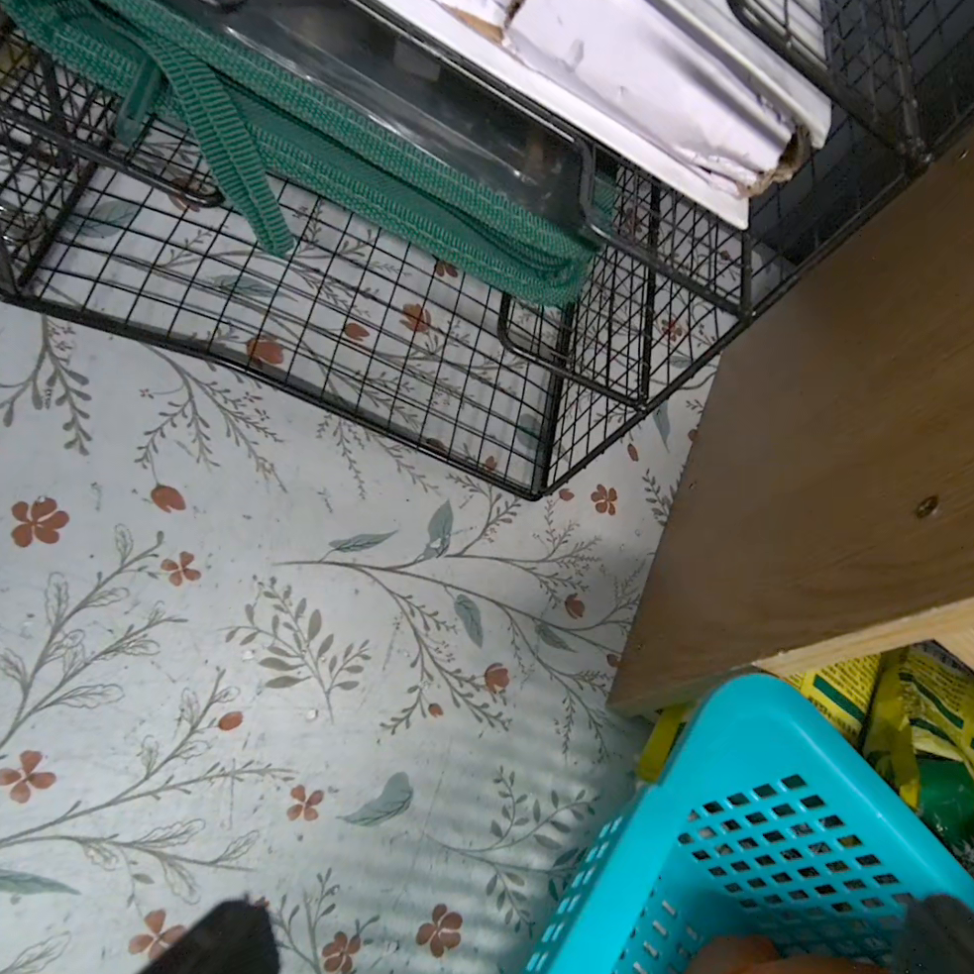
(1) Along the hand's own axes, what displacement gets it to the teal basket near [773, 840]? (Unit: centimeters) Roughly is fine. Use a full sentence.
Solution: Measured from the fingertips in gripper coordinates, the teal basket near [773, 840] lies 8 cm to the right, 13 cm down and 13 cm forward.
